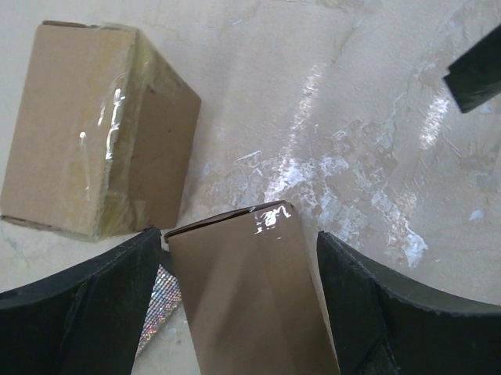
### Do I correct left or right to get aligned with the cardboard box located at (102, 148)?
left

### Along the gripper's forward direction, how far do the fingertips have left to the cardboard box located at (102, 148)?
3.8 cm

